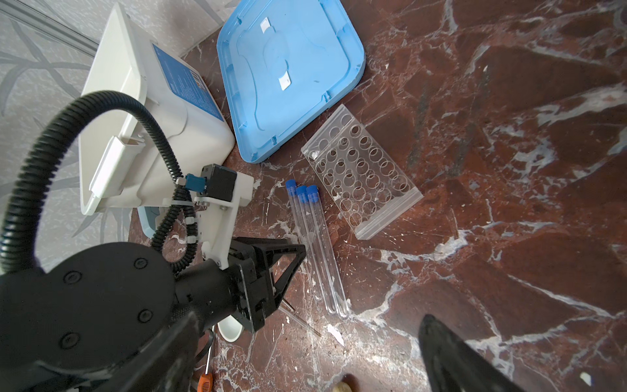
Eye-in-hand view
How far must the end effector travel sideways and vertically to aim directly at the lid at (290, 48)?
(A) 1.9 centimetres left and 13.1 centimetres up (B) 1.9 centimetres left and 13.1 centimetres down
A
Which side would I find the white bin at (125, 176) on relative to my fingers, left or right?
(A) left (B) right
A
Along the direction of approach, how far does the lid at (290, 48) lie ahead of the tips?
(A) 82.4 centimetres (B) 37.6 centimetres
B
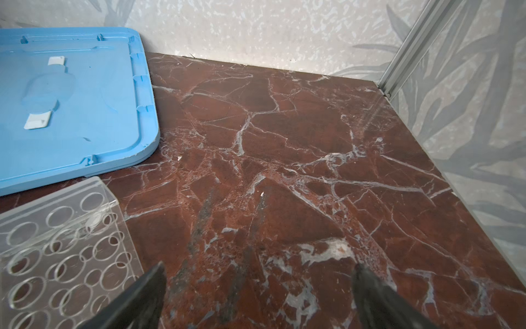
How far must the end effector travel sideways and vertically to aim directly at the lid at (79, 126)?
(A) 20.2 centimetres right and 2.9 centimetres up (B) 20.2 centimetres right and 2.9 centimetres down (C) 20.2 centimetres left and 2.9 centimetres down (D) 20.2 centimetres left and 2.9 centimetres up
D
Along the direction of approach, how far does the lid at (79, 126) lie ahead of the tips?
(A) 15.2 centimetres (B) 7.7 centimetres
A
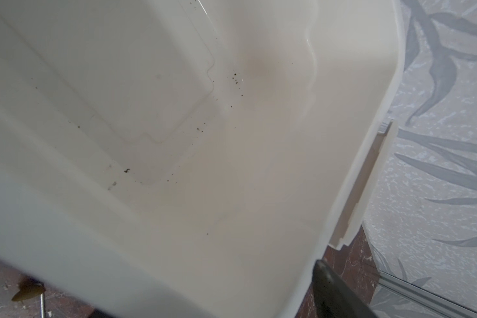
How far must the end effector travel sideways and vertically to aim directly at the white bin at (157, 102)?
(A) 7.6 centimetres left and 2.7 centimetres down (B) 7.6 centimetres left and 2.7 centimetres up (C) 7.6 centimetres right and 2.7 centimetres down (D) 7.6 centimetres right and 2.7 centimetres up
B
Along the direction of approach, how far does the thin metal rod at (43, 307) lie ahead of the tips?
(A) 2.7 centimetres (B) 1.5 centimetres (C) 4.8 centimetres (D) 8.5 centimetres
C
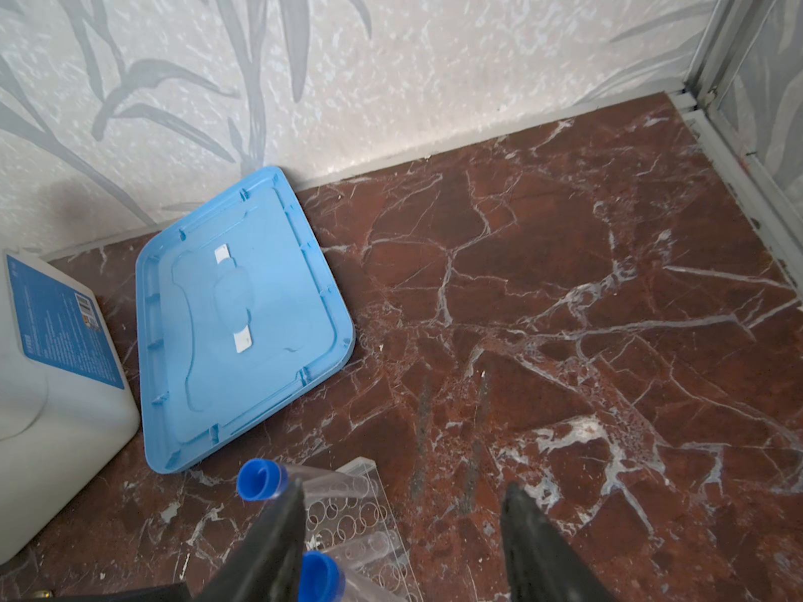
Along the direction of approach, how far does the white bin at (34, 415) lie ahead of the tips?
(A) 7.5 centimetres (B) 3.6 centimetres (C) 15.6 centimetres
C
